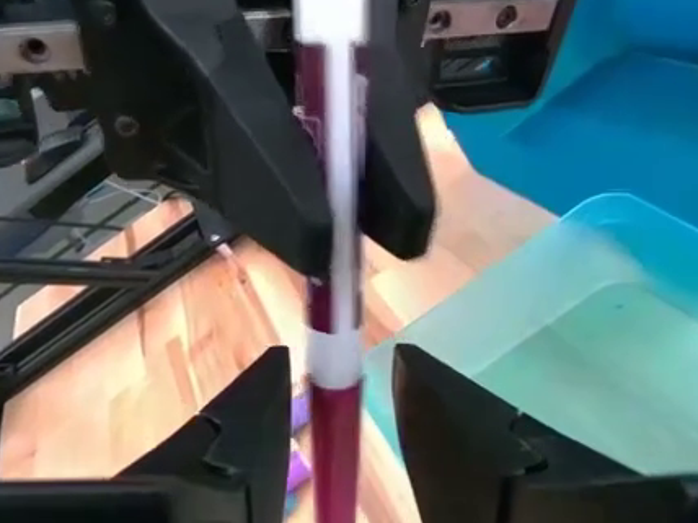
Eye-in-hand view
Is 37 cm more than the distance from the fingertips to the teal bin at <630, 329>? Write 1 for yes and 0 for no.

1

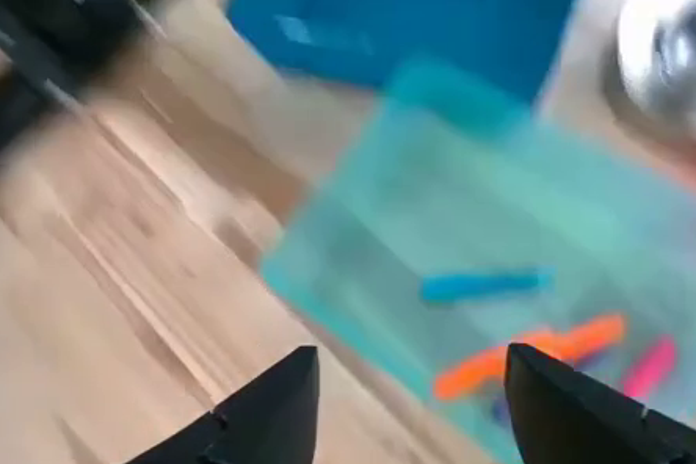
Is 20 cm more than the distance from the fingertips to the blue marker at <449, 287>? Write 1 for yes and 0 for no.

0

